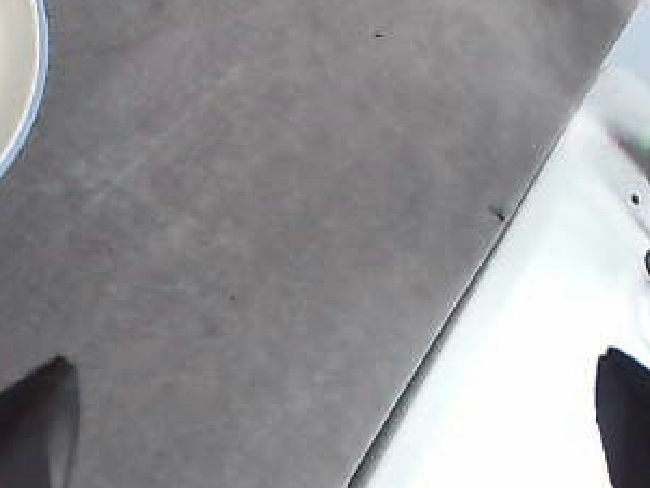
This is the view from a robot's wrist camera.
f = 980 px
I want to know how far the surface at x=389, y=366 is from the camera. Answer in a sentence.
The depth of the surface at x=389, y=366 is 41.1 centimeters.
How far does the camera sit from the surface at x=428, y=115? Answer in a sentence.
The estimated depth of the surface at x=428, y=115 from the camera is 46.9 centimeters.
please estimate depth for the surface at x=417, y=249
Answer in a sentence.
The surface at x=417, y=249 sits 43.8 centimeters from the camera.
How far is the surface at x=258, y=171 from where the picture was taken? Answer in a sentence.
The distance from the camera to the surface at x=258, y=171 comes out to 41.0 centimeters.
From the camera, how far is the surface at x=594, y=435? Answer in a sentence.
The camera is separated from the surface at x=594, y=435 by 45.5 centimeters.
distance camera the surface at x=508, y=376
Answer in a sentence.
From the lens, the surface at x=508, y=376 is about 44.1 centimeters away.
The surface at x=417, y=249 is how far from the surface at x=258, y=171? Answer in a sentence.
The vector from the surface at x=258, y=171 to the surface at x=417, y=249 has a length of 8.2 centimeters.
